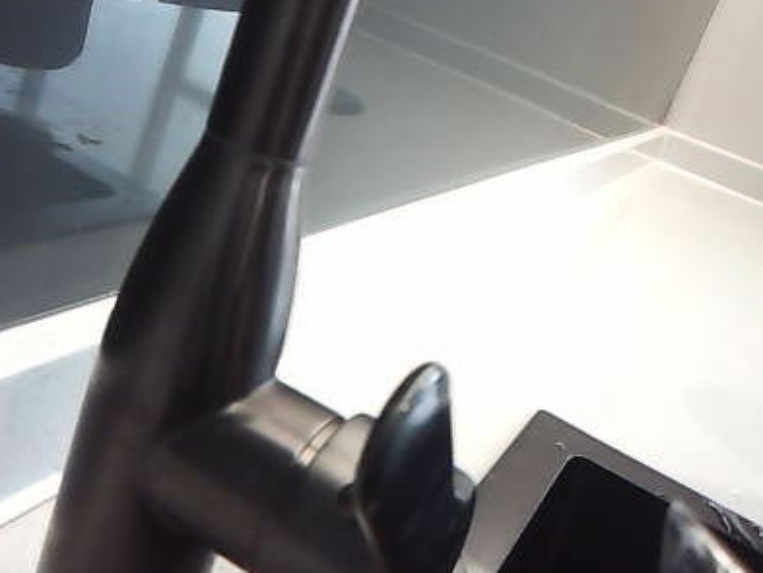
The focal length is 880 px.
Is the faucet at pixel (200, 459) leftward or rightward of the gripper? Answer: left
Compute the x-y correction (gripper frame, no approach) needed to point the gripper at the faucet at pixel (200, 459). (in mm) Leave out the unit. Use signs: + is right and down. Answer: [-35, 64]
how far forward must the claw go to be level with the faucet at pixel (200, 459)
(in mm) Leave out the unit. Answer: 74
